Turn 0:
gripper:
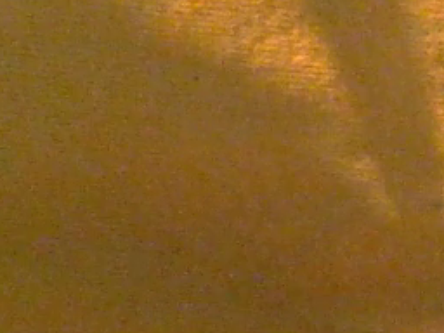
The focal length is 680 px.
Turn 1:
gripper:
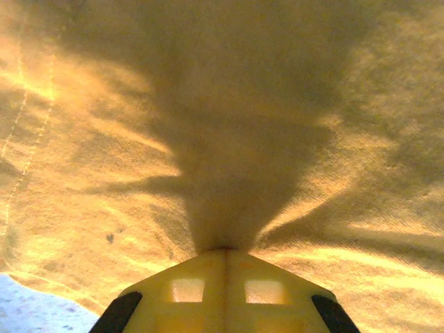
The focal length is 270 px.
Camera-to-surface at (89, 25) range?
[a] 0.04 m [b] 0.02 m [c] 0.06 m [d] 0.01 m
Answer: c
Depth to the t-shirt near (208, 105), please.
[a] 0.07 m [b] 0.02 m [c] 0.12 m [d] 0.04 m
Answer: a
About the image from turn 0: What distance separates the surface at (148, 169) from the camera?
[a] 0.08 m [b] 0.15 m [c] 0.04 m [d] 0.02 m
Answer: a
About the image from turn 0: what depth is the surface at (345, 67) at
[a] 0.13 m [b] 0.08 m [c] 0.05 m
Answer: b
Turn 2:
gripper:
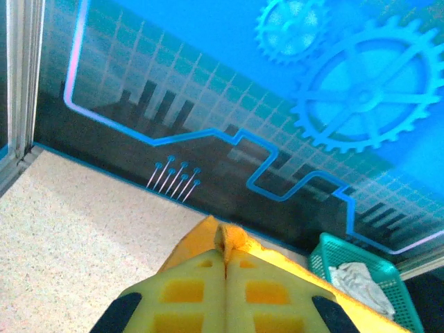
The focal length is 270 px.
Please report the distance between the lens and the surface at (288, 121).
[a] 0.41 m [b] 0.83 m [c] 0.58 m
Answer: c
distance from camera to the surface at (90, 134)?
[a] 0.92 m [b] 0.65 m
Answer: b
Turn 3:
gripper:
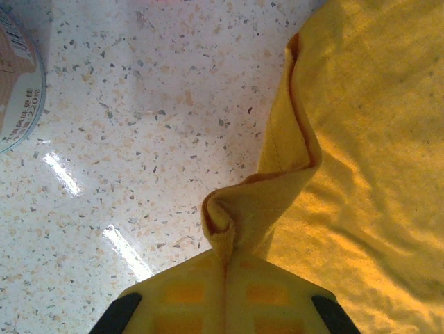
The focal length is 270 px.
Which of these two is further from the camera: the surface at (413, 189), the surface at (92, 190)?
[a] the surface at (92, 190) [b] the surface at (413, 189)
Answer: b
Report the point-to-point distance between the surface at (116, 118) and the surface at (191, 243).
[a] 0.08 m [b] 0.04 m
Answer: a
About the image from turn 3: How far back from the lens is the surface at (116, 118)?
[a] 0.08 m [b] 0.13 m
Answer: b
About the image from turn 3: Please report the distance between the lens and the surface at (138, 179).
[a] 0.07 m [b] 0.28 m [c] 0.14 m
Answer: c
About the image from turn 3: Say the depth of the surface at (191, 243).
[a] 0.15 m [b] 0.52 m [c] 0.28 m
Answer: a
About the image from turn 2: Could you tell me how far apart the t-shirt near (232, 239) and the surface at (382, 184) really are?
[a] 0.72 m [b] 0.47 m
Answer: a
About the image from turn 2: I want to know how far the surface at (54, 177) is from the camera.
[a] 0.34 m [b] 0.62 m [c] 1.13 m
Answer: b
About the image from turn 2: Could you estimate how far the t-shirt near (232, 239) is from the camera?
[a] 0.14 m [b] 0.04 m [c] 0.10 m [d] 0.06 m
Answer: c
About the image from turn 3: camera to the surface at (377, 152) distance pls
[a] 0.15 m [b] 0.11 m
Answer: a
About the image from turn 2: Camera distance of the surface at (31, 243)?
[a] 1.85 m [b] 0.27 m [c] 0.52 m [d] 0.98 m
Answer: c
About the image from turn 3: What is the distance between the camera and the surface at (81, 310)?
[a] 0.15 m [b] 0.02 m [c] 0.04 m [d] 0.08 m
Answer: a
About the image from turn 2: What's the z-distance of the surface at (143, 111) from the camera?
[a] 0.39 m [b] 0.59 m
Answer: b
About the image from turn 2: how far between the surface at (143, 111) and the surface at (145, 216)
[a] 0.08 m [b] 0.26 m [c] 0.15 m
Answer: b
